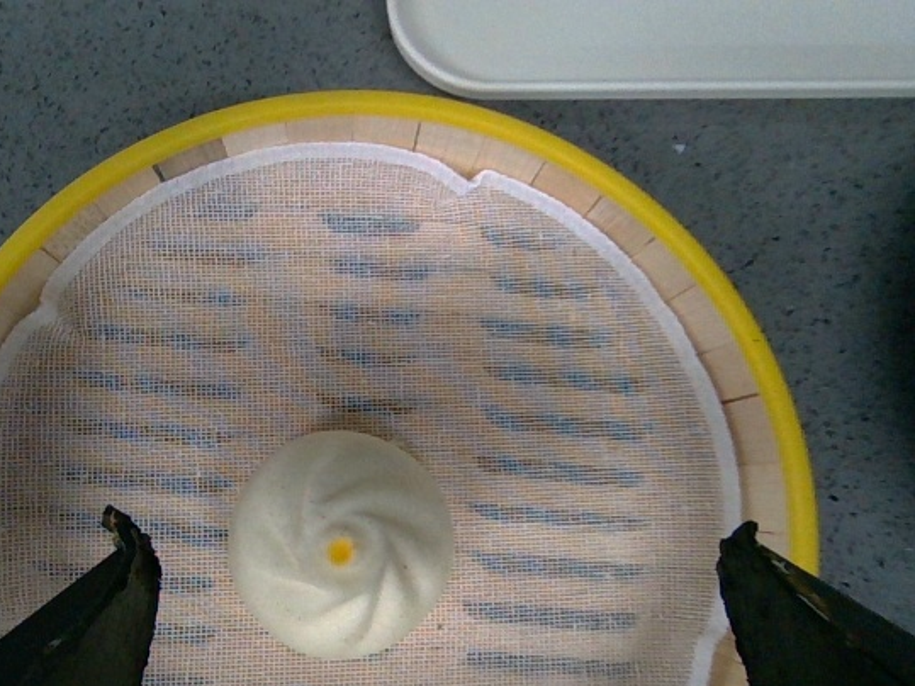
**Question:** Tell me how much farther the gripper must advance to line up with the bun at (340,566). Report lengths in cm.
**Answer:** 3.5

**Question:** The bun at (340,566): lateral and vertical shift needed to align the TCP (cm)? Count right and up as positive.
**Answer:** [-1.7, -3.7]

